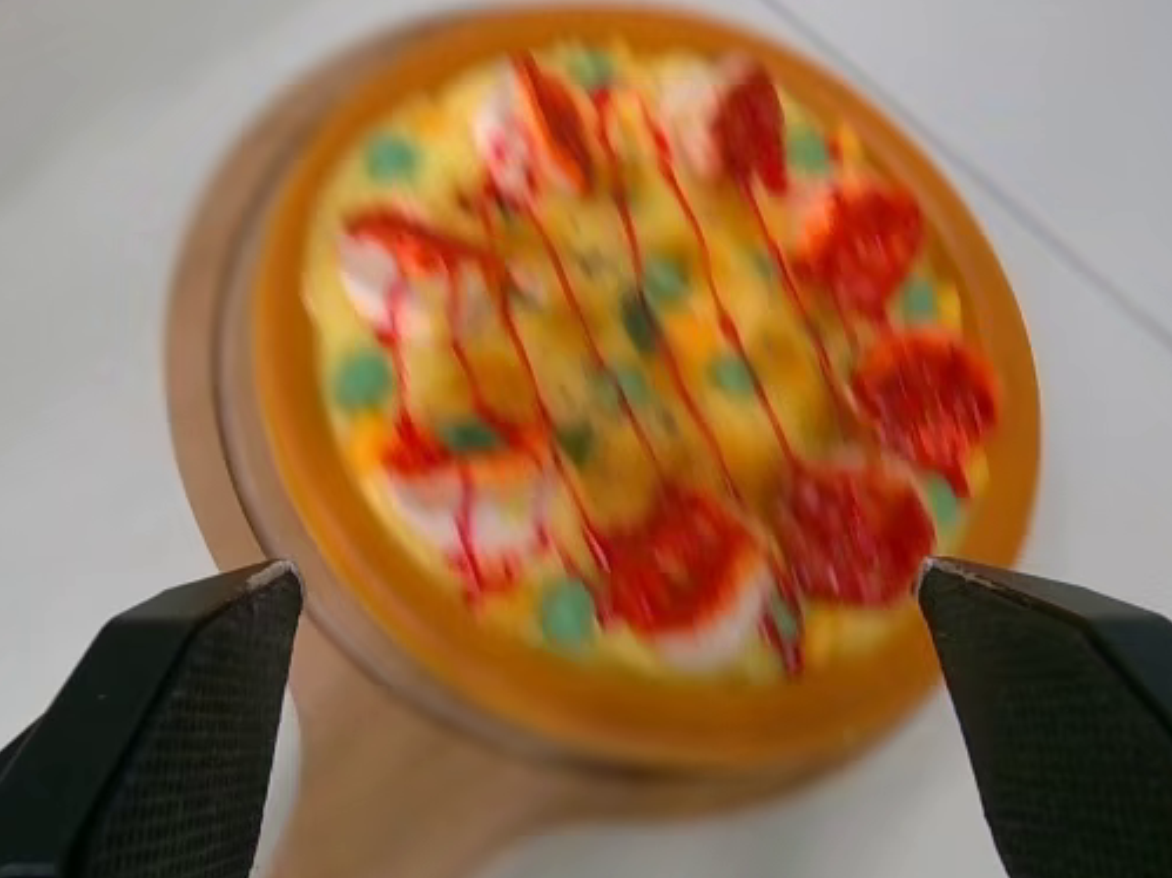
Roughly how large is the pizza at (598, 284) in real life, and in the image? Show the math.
Physical size ≈ 13.5 cm
Opposite edges: (463, 70), (835, 660)
Size in pixels = √((835 − 463)² + (660 − 70)²) = 697 px
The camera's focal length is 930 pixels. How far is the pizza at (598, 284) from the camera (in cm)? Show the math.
Distance from the camera = focal length × physical size ÷ size in pixels = 930 × 13.5 ÷ 697 = 18.0 cm
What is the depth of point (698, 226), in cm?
18.8
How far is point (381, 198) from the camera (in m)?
0.174
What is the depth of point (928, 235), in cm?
20.0
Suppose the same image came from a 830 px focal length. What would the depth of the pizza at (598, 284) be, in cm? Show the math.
Distance from the camera = focal length × physical size ÷ size in pixels = 830 × 13.5 ÷ 697 = 16.1 cm
